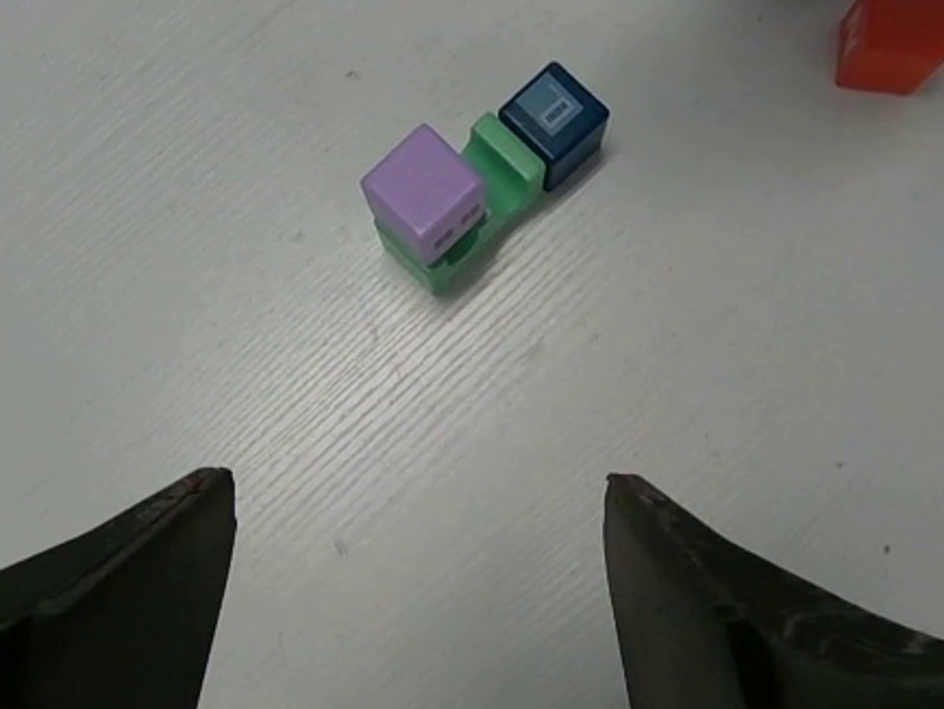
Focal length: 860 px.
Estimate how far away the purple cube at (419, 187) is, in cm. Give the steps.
Physical span ~ 3.5 cm
Endpoints: (387, 154), (462, 233)
Span in the image = sqrt((462 - 387)**2 + (233 - 154)**2) = 109 px
Distance from the camera = focal length * physical span / span in the image = 860 * 3.5 / 109 = 27.6 cm
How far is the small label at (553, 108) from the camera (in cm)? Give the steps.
Physical span ~ 1.9 cm
Endpoints: (531, 86), (568, 123)
Span in the image = sqrt((568 - 531)**2 + (123 - 86)**2) = 52 px
Distance from the camera = focal length * physical span / span in the image = 860 * 1.9 / 52 = 31.4 cm
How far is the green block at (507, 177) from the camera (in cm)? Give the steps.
Physical span ~ 3.2 cm
Endpoints: (469, 140), (531, 201)
Span in the image = sqrt((531 - 469)**2 + (201 - 140)**2) = 87 px
Distance from the camera = focal length * physical span / span in the image = 860 * 3.2 / 87 = 31.6 cm
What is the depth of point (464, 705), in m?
0.311
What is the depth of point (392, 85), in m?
0.342
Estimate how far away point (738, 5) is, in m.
0.339
